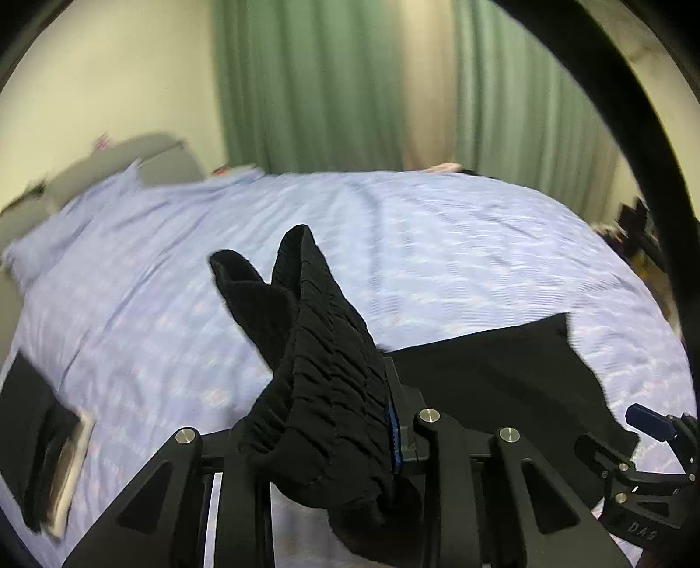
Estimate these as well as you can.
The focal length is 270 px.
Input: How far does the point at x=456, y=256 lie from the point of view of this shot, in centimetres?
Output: about 49.2 cm
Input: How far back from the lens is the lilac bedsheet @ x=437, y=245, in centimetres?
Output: about 52.8 cm
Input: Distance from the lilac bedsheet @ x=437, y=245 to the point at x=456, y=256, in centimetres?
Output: about 5.2 cm
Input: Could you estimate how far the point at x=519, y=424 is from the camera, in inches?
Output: about 8.9 in
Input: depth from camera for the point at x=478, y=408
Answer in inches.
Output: about 10.0 in
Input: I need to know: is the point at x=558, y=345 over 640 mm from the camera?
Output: no
